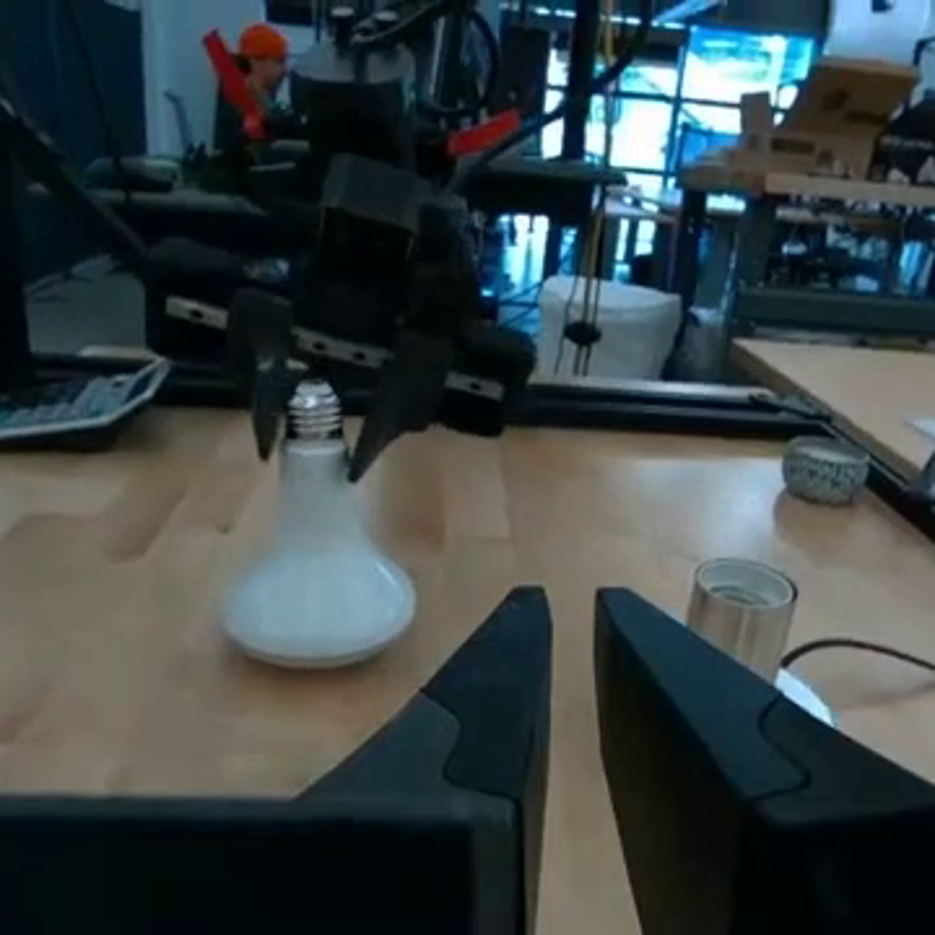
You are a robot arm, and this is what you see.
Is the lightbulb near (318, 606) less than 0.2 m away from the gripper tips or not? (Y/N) N.
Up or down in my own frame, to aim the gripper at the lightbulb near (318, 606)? Down.
